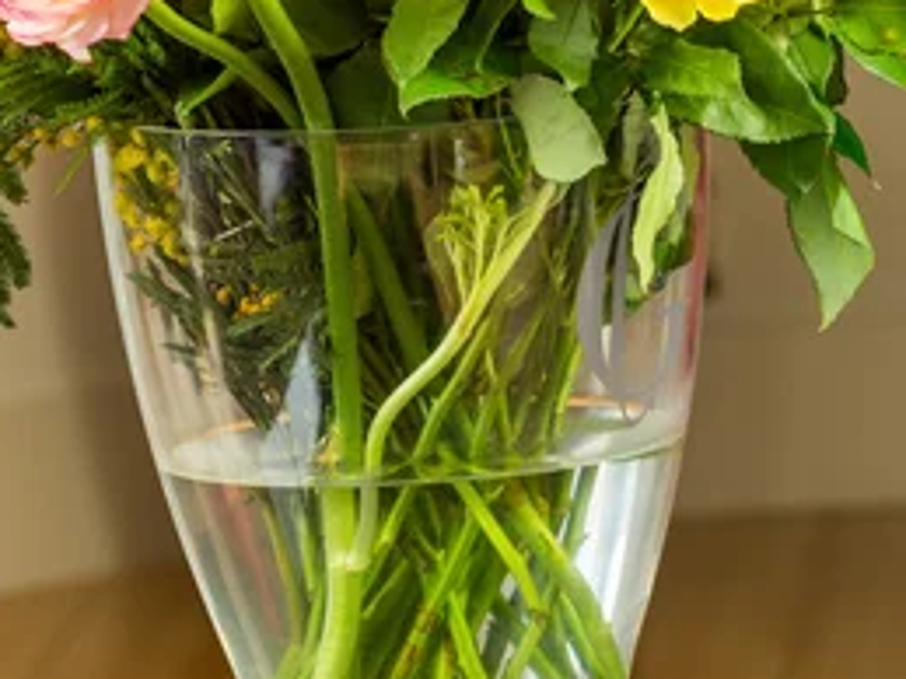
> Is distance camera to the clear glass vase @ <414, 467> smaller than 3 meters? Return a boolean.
true
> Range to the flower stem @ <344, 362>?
153.9 centimeters
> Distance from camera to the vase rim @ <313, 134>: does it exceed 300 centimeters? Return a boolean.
false
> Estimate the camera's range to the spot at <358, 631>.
157.3 centimeters
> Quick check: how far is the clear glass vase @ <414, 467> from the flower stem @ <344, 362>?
4.4 centimeters
